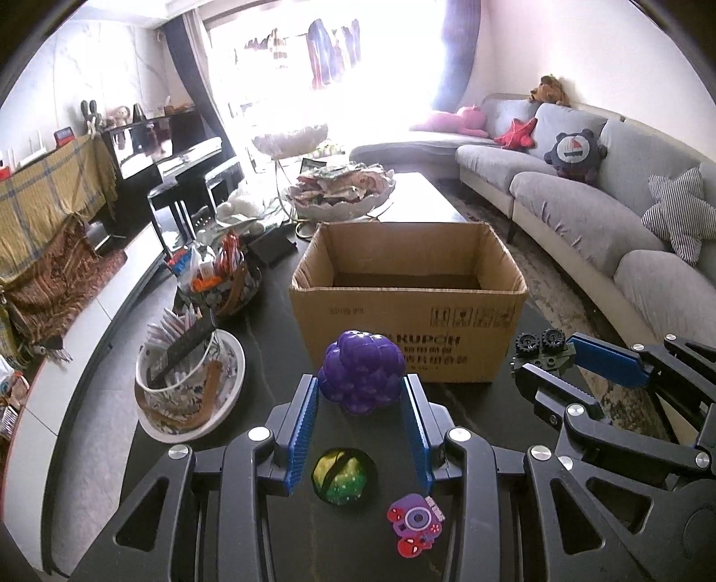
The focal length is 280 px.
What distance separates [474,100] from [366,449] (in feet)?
9.719

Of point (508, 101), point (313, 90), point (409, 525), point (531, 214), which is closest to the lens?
point (409, 525)

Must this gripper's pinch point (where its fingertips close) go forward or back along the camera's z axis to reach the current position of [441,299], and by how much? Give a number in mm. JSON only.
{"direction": "forward", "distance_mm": 108}

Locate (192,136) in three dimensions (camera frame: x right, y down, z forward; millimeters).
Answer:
(-1651, -1744, 1966)

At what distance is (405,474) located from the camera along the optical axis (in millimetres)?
256

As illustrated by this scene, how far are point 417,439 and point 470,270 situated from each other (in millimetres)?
323

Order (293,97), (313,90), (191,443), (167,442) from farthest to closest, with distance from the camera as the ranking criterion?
(293,97) > (313,90) > (191,443) > (167,442)

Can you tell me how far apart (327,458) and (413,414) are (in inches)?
6.80

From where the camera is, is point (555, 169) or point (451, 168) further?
point (451, 168)

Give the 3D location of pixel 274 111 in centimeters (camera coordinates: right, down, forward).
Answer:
(-117.0, -277.1, 296.3)

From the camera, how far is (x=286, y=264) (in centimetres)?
59.4

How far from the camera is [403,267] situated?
0.374 m

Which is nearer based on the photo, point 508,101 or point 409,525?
point 409,525

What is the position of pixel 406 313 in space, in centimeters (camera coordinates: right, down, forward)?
(4.5, 0.2, 25.5)

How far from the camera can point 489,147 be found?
1466mm

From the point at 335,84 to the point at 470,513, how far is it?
3.697m

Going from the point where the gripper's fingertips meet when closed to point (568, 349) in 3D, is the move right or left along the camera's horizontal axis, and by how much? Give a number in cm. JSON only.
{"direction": "right", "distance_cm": 11.7}

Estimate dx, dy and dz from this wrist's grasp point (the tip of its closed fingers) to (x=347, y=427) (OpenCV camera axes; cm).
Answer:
(-1.3, 10.2, 17.6)

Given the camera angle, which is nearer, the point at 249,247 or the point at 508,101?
the point at 249,247

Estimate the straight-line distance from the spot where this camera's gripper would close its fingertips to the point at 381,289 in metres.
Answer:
0.127

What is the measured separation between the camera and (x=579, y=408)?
0.078 metres

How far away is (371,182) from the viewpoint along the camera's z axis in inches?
23.55

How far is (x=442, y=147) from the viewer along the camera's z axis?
1582 mm

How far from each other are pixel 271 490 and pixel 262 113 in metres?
4.277

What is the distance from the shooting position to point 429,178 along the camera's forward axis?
1.778 meters

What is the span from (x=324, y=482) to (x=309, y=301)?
0.171m

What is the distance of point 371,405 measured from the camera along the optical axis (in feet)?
0.376
